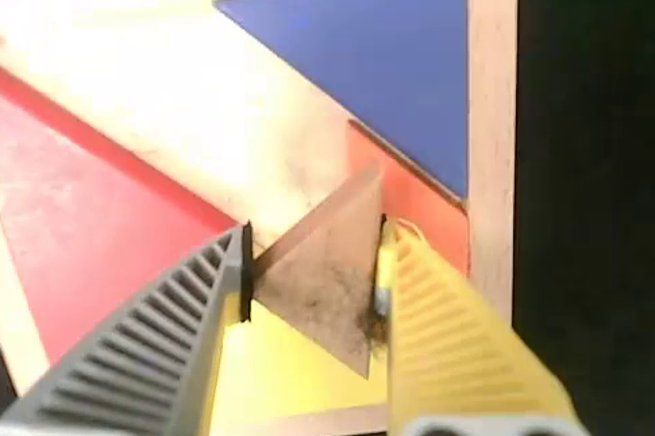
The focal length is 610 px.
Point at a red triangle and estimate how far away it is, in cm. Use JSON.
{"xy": [66, 199], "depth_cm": 13.5}
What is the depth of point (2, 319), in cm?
14.3
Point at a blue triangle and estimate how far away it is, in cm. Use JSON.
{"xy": [385, 53], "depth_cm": 12.0}
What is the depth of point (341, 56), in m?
0.120
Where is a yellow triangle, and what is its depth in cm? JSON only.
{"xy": [282, 390], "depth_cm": 15.1}
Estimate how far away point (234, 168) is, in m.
0.134
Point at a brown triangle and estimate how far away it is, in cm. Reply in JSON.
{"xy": [324, 288], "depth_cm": 11.7}
